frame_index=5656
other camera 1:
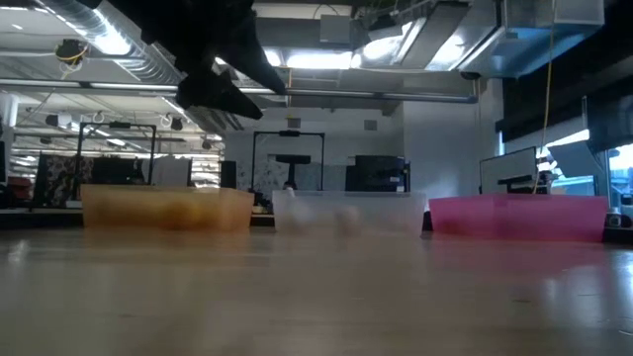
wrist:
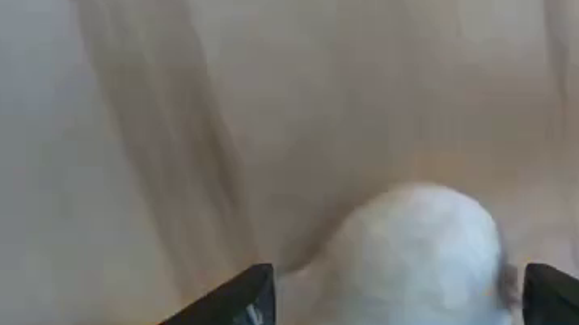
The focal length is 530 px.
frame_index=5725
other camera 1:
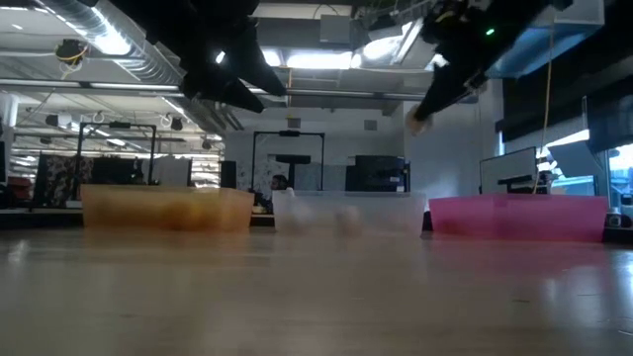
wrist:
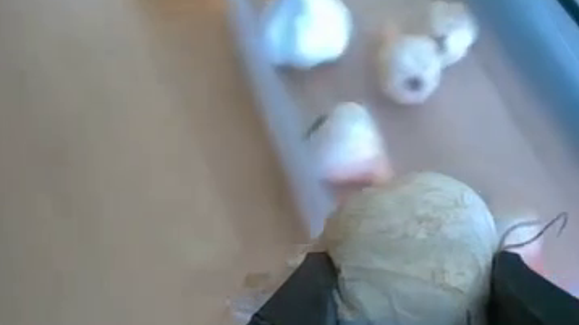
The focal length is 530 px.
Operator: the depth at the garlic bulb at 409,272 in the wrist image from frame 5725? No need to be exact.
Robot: Depth: 9 cm.
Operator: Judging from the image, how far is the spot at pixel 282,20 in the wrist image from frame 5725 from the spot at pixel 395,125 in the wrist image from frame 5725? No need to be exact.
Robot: About 10 cm, straight-line.
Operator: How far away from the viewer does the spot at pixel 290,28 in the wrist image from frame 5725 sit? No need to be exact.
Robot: It's about 33 cm away.
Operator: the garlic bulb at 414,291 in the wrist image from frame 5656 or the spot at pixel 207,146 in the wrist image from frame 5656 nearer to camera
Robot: The garlic bulb at 414,291 in the wrist image from frame 5656 is nearer.
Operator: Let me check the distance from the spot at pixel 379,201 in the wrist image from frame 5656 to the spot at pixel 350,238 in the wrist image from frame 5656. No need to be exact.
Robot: approx 1 cm
